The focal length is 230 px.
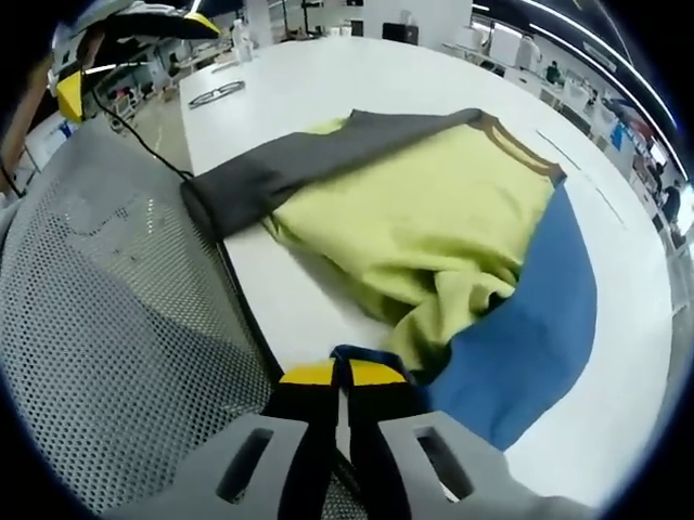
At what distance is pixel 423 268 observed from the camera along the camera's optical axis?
11.5cm

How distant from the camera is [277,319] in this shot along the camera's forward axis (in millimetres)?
133

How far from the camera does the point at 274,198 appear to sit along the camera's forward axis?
16.0 centimetres

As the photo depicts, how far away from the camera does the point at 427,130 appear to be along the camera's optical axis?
8.35 inches

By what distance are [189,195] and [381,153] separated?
19.3 centimetres

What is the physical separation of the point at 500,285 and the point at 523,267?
37 mm

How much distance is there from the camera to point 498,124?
246 millimetres

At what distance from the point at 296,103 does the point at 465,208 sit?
29.0 cm

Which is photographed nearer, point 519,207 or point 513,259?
point 513,259

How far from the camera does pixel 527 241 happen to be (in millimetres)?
147

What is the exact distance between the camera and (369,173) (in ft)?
0.611

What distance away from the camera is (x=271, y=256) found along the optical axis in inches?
6.12

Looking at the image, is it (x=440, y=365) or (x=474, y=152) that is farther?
(x=474, y=152)

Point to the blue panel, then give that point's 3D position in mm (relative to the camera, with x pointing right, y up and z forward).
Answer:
(531, 336), at (92, -37, 79)

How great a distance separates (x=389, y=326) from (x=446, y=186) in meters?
0.131

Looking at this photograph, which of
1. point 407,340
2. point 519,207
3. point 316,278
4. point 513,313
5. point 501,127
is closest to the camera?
point 513,313

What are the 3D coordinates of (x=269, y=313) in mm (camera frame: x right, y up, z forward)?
(-46, -33, 135)

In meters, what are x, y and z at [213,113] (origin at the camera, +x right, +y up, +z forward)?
(-0.245, 0.275, 0.312)
